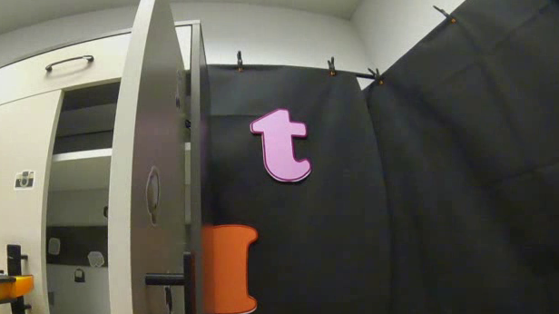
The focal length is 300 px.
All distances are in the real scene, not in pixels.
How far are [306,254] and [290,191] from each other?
23.5cm

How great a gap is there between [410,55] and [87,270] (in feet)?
4.37

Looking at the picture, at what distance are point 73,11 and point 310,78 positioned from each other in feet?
6.89

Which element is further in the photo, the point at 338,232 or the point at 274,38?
the point at 274,38

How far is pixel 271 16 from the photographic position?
2155mm

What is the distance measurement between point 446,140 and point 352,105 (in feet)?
1.46

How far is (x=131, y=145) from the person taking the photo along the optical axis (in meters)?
0.16

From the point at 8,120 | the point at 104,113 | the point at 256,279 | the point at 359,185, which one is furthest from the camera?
the point at 359,185

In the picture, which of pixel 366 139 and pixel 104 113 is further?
pixel 366 139

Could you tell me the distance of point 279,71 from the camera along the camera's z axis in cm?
120.0

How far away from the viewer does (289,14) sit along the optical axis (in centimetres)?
221.6

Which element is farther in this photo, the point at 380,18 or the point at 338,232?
the point at 380,18

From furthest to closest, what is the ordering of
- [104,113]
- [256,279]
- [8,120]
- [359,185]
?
1. [359,185]
2. [256,279]
3. [104,113]
4. [8,120]

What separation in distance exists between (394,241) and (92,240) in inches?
36.97

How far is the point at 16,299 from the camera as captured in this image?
9.35 inches

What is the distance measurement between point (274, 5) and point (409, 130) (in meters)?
1.96

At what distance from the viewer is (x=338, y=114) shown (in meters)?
1.12

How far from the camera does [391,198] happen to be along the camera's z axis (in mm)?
985

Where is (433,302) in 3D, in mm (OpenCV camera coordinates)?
(489, 434, 677)

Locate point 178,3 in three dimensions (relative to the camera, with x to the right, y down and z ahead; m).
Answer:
(-0.734, -1.566, 2.105)

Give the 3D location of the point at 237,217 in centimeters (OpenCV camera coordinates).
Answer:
(-12.8, 21.0, 87.1)

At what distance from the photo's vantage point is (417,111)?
3.086ft

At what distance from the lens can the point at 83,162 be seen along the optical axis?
0.44m
